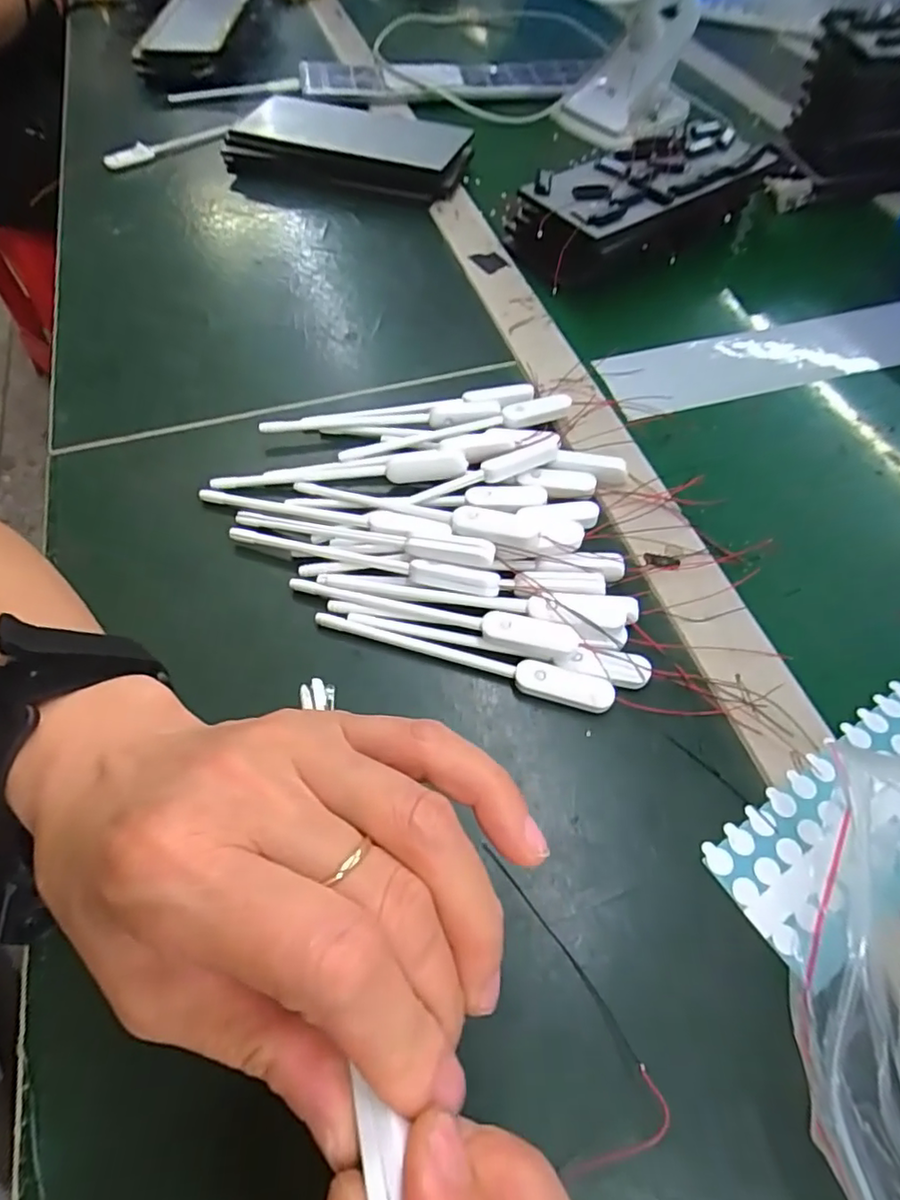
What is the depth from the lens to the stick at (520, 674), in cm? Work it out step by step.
Edge pixels: (315, 619), (613, 701)
Actual size across the view ≈ 14.6 cm
Size in pixels = sqrt((613 - 315)^2 + (701 - 619)^2) = 309 px
Focal length ≈ 590 px
Distance from the camera = focal length * actual size / size in pixels = 590 * 14.6 / 309 = 27.9 cm
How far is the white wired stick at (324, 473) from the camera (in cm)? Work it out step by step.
Edge pixels: (210, 484), (467, 463)
Actual size across the view ≈ 14.5 cm
Size in pixels = sqrt((467 - 210)^2 + (484 - 463)^2) = 258 px
Distance from the camera = focal length * actual size / size in pixels = 590 * 14.5 / 258 = 33.2 cm
